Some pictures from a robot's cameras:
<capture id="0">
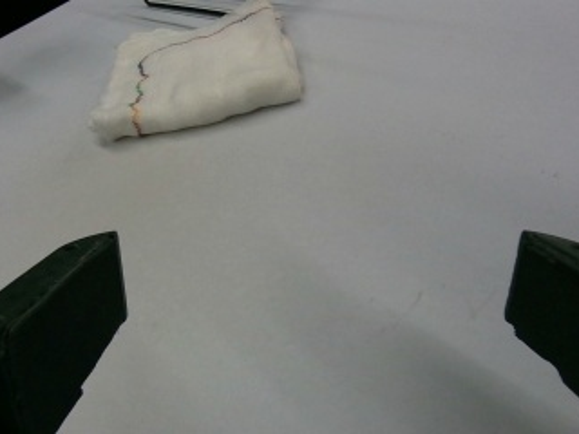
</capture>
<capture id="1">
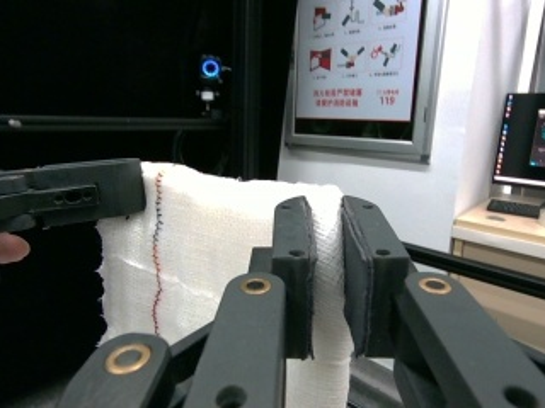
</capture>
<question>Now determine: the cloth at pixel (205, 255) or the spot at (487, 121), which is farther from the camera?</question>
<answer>The spot at (487, 121)</answer>
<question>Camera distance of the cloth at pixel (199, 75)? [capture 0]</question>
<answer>10.2 inches</answer>
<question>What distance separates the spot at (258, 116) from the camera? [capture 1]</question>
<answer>53.6 inches</answer>
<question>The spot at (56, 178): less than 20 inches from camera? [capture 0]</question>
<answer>Yes</answer>
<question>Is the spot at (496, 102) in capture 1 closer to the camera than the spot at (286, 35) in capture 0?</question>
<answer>No</answer>
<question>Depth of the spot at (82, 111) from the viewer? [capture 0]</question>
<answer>12.2 inches</answer>
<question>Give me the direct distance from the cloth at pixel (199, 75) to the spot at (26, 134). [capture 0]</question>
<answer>6.4 inches</answer>
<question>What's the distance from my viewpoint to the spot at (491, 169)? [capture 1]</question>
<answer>56.0 inches</answer>
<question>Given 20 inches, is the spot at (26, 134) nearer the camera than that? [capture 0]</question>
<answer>Yes</answer>
